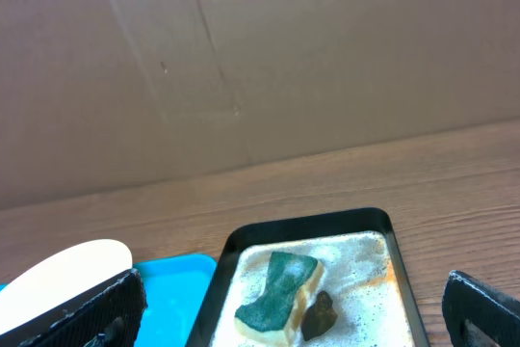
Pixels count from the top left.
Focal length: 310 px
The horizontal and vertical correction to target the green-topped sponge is 0.02 metres to the left and 0.15 metres down.
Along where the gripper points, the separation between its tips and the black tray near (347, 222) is 0.24 metres.
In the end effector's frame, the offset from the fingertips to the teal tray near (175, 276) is 0.15 metres to the left, 0.21 metres down and 0.23 metres forward.
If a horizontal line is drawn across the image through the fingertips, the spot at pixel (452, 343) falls below it.
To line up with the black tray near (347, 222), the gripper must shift right.
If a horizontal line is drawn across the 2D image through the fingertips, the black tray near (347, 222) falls above it.
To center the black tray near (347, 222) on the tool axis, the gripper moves 0.06 metres to the right and 0.13 metres down.
